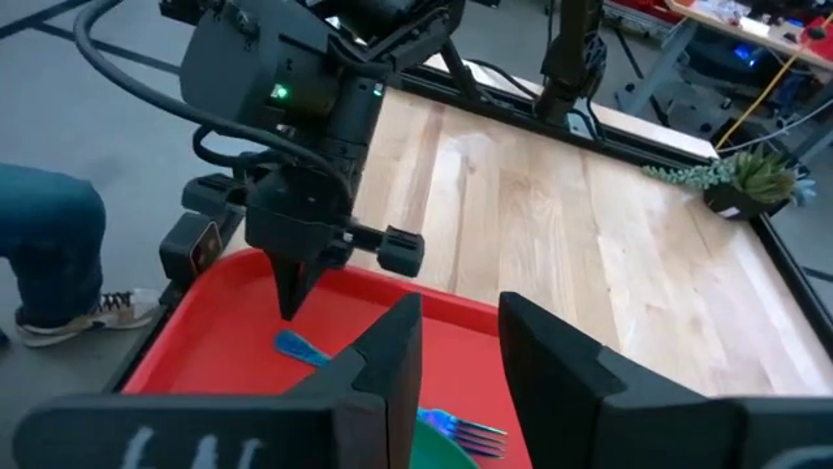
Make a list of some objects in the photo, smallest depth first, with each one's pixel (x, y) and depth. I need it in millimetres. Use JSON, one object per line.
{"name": "blue fork", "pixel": [478, 439], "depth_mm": 338}
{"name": "red tray", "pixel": [219, 340], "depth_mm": 339}
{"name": "wooden desk", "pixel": [637, 262], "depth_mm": 541}
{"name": "potted succulent plant", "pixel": [746, 185], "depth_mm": 616}
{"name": "wooden desk", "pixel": [633, 103], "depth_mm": 2829}

